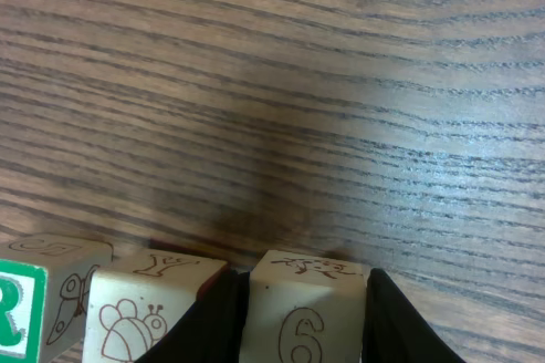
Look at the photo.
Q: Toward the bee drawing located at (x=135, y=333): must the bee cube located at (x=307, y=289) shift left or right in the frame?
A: left
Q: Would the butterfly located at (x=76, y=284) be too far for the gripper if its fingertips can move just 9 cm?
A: no
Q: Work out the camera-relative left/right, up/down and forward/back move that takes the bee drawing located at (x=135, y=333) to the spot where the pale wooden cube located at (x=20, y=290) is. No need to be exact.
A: left 3 cm, then up 1 cm, then forward 0 cm
